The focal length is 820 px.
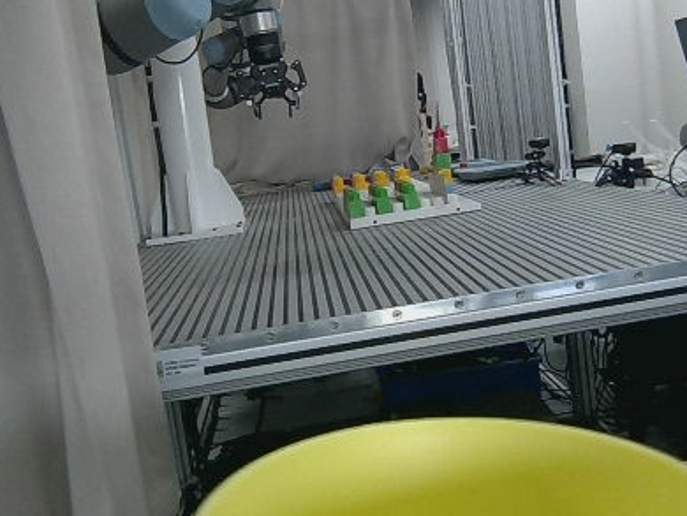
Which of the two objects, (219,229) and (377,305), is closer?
(377,305)

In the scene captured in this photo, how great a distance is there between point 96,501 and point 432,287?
48.2 cm

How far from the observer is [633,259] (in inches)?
42.85

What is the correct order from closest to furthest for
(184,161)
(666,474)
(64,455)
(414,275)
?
(666,474) → (64,455) → (414,275) → (184,161)

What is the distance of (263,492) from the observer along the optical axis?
146mm

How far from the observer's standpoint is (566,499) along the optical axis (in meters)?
0.15

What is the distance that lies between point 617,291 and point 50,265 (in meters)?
0.68

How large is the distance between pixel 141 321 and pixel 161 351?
0.05 meters

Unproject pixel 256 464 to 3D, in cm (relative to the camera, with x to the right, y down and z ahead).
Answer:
(-1.5, 3.7, 14.9)

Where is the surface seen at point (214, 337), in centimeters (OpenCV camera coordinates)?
(-15.8, 9.7, 102.3)

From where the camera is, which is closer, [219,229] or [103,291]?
[103,291]

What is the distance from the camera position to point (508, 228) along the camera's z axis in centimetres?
152.3

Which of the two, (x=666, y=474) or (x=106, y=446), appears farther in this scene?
(x=106, y=446)

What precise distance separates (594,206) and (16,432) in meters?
1.14

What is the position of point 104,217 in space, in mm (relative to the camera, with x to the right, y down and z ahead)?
(-268, -46, 943)

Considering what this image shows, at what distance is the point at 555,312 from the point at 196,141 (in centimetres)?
126.3

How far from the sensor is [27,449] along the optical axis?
955 millimetres

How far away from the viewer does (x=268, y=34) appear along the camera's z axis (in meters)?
1.74

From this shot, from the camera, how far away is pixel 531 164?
225.3cm

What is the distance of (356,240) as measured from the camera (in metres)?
1.65

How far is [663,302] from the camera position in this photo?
1047 millimetres

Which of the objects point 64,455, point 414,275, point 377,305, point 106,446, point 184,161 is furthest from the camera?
point 184,161

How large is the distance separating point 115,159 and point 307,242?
2.531ft
